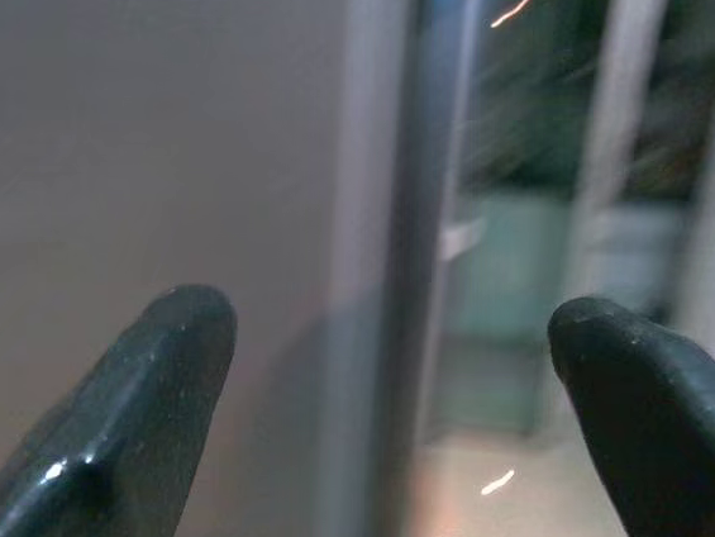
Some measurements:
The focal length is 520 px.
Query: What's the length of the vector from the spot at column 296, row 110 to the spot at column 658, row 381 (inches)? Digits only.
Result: 5.1
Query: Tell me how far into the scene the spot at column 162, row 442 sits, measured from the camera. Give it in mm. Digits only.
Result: 67
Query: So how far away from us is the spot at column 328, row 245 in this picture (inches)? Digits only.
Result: 7.0
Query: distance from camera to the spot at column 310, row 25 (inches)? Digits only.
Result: 6.1
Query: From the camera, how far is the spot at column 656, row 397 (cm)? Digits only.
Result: 6.9
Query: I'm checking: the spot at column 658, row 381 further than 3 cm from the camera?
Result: Yes.
